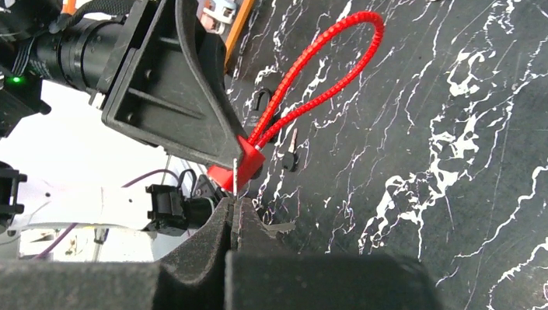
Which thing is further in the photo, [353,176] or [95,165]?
[95,165]

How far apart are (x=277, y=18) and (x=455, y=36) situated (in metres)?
0.310

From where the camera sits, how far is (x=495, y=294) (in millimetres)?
278

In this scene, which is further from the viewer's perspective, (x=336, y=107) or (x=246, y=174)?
(x=336, y=107)

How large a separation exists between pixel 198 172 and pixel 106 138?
264mm

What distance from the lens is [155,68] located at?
0.677 ft

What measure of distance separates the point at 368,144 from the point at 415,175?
6.6 cm

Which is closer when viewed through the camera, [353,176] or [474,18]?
[474,18]

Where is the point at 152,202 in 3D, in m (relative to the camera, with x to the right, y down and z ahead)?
(-0.212, 0.083, 0.573)

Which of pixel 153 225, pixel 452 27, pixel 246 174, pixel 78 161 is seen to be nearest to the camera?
pixel 246 174

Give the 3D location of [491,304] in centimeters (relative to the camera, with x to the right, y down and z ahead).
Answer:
(17.6, 12.2, 27.9)

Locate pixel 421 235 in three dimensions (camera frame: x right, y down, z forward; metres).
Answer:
(0.142, 0.077, 0.331)

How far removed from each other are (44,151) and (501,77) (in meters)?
0.867

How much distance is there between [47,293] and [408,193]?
1.166 ft

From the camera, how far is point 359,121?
1.333ft

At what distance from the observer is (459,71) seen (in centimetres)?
32.0

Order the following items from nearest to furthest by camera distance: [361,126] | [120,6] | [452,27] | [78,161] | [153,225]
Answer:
[120,6] < [452,27] < [361,126] < [153,225] < [78,161]

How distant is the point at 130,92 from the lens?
0.194 metres

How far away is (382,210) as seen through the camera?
369 mm

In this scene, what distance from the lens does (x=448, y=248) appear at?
1.018 feet

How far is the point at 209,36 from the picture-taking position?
0.850 ft

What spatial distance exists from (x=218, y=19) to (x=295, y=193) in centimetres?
37.9

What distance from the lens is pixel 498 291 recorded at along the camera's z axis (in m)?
0.276
